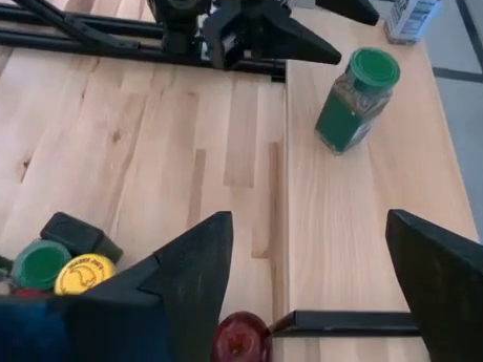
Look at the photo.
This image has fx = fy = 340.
Query: Moving the center of a region of interest from the yellow-lidded jar @ (87, 269) over to the green-lidded oregano jar @ (360, 92), is the horizontal move to the left or right?
Result: Right
Query: If a laser pointer's dot moved from the yellow-lidded jar @ (87, 269) to the green-lidded oregano jar @ (360, 92) on a screen displaying this picture, would it travel right or left?
Result: Right
